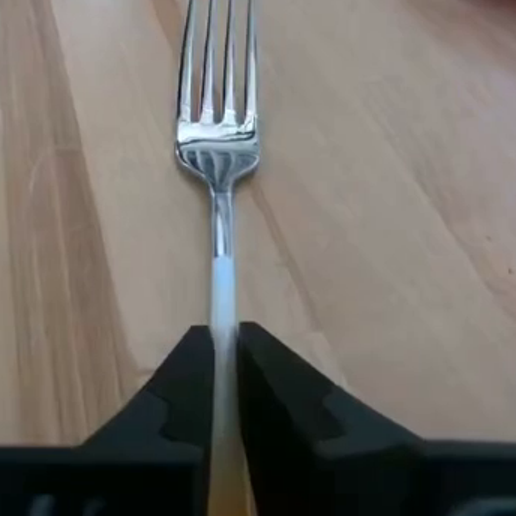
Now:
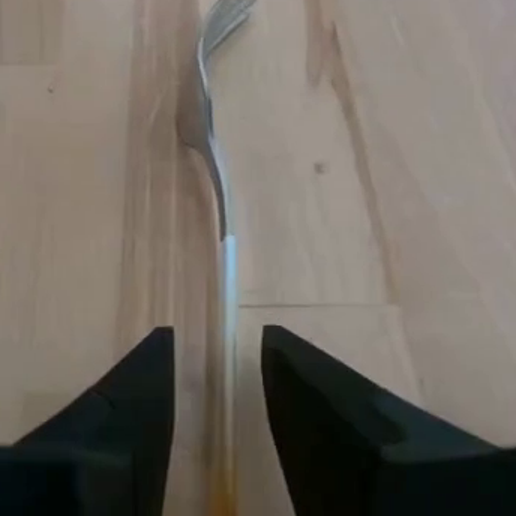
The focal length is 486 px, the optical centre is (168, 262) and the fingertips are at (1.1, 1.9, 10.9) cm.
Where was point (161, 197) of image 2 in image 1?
[51, 269]
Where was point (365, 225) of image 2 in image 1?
[273, 255]
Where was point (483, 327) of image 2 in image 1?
[412, 329]
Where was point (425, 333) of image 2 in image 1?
[354, 352]
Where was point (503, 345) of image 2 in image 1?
[435, 343]
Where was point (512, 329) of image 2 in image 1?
[440, 324]
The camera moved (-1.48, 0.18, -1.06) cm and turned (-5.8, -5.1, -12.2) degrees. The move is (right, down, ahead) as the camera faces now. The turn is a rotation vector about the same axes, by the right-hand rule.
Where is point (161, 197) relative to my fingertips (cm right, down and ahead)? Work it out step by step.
Same point in image 1: (51, 269)
Lens distortion: small
Without the rotation = (51, 269) rotated by (5.8, 5.1, 12.2) degrees = (101, 200)
Disparity in x = 101 - 161 = -60 px
Pixels from centre = 101 - 168 = -67 px
Depth = (focal length * move right - pixels from centre * move ahead) / disparity = (486 * (-1.48) - (-67) * (-1.06)) / (-60) = (-719.28 - 71.02) / (-60) = -790.3 / (-60) = 13.2 cm
Right of the camera = (x - centre x) * depth / focal length = (161 - 168) * 13.2 / 486 = -0.2 cm
Down from the camera = (y - centre y) * depth / focal length = (197 - 262) * 13.2 / 486 = -1.8 cm
Offset = (right, down, depth) - fingertips = (-0.2, -1.8, 13.2) - (1.1, 1.9, 10.9) = (-1.3, -3.7, 2.3) cm
If I closed now, would that point be between the fingertips? no
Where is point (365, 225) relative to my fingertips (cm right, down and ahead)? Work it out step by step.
Same point in image 1: (273, 255)
Lens distortion: small
Without the rotation = (273, 255) rotated by (5.8, 5.1, 12.2) degrees = (324, 233)
Disparity in x = 324 - 365 = -41 px
Pixels from centre = 324 - 168 = 156 px
Depth = (focal length * move right - pixels from centre * move ahead) / disparity = (486 * (-1.48) - 156 * (-1.06)) / (-41) = (-719.28 - (-165.36)) / (-41) = -553.92 / (-41) = 13.5 cm
Right of the camera = (x - centre x) * depth / focal length = (365 - 168) * 13.5 / 486 = 5.5 cm
Down from the camera = (y - centre y) * depth / focal length = (225 - 262) * 13.5 / 486 = -1.0 cm
Offset = (right, down, depth) - fingertips = (5.5, -1.0, 13.5) - (1.1, 1.9, 10.9) = (4.4, -2.9, 2.6) cm
If I closed now, would that point be between the fingertips? no
